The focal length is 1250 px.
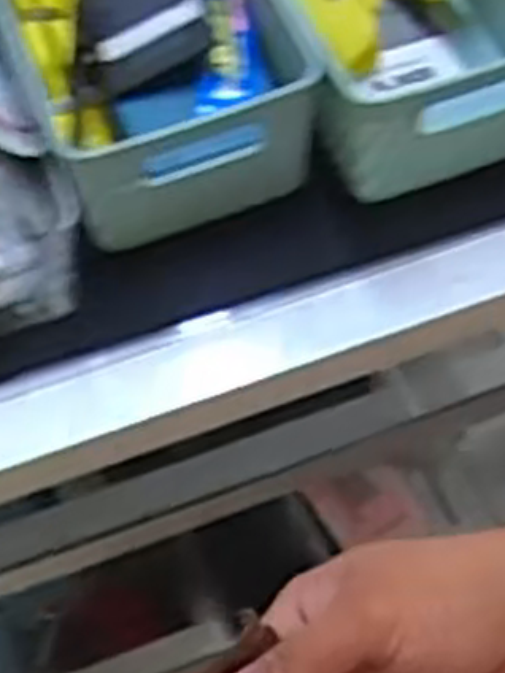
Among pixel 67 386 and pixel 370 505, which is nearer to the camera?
pixel 67 386

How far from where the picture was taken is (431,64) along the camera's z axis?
539 millimetres

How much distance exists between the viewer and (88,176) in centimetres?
44.9

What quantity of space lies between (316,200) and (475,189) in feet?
0.216

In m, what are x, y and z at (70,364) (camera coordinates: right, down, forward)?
(-0.069, 0.010, 0.475)

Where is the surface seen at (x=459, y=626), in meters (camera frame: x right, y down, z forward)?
(0.071, 0.099, 0.430)

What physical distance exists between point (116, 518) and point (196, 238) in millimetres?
202

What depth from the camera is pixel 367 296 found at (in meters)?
0.486

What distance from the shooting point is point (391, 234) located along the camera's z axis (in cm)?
50.0

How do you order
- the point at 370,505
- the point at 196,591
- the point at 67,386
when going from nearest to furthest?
the point at 67,386 < the point at 370,505 < the point at 196,591

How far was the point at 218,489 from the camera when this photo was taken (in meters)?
0.660

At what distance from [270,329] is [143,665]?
18.25 inches

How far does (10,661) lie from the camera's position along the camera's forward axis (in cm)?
113.6

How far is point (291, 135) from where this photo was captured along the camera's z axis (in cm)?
47.3

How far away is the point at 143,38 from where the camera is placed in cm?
50.0

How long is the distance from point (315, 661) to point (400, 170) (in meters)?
0.189

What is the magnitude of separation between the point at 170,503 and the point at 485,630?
25.2cm

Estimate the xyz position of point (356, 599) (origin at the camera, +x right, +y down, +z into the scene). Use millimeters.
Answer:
(36, 91, 436)

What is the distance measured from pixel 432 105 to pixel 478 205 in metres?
0.064

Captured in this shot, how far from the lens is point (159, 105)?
0.497m

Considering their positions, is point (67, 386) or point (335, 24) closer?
point (67, 386)

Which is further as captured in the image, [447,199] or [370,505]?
[370,505]

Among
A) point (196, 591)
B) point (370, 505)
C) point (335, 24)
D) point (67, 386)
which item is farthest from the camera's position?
point (196, 591)
